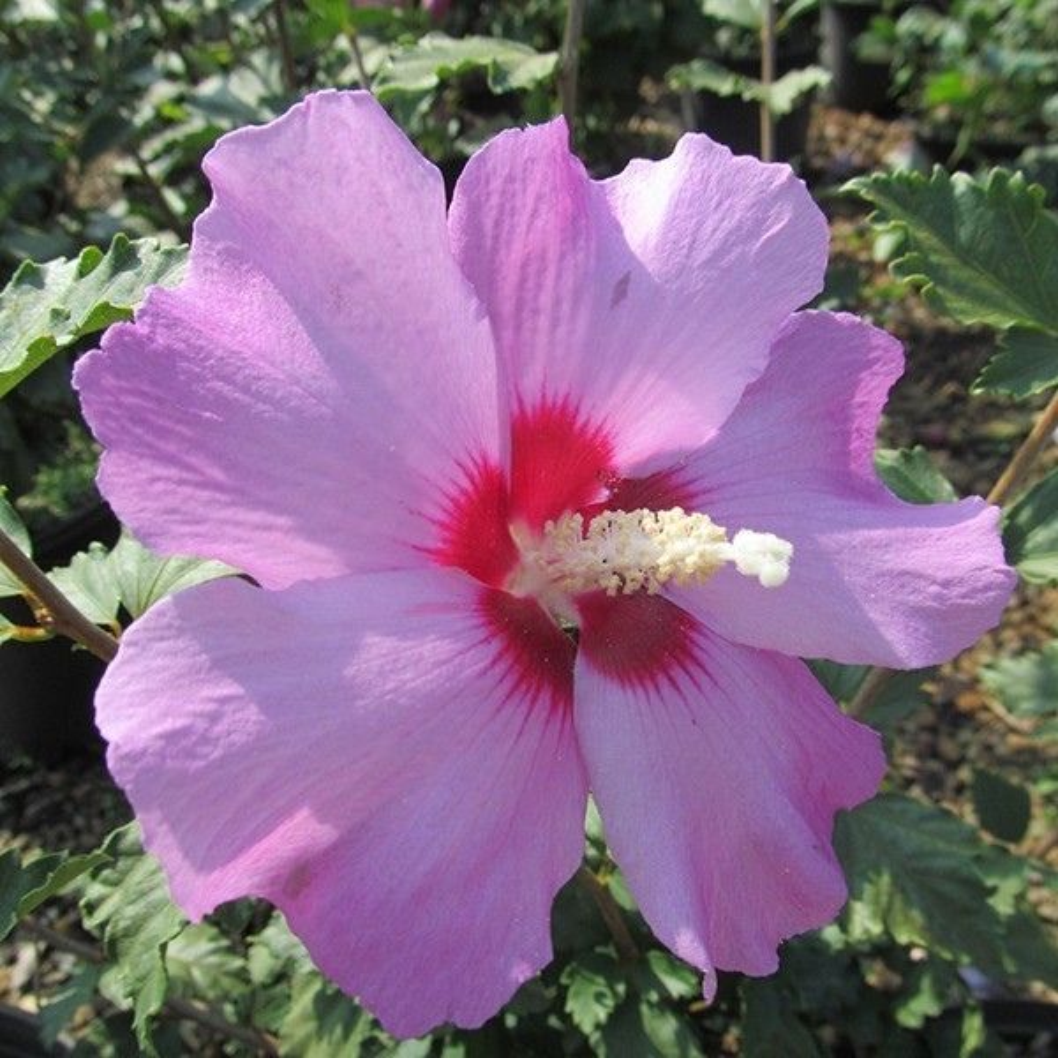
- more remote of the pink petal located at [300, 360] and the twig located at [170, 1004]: the twig
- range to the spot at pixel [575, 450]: 23 cm
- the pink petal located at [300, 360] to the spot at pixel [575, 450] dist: 4 cm
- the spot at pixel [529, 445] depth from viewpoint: 22 cm
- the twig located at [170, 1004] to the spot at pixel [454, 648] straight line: 15 cm
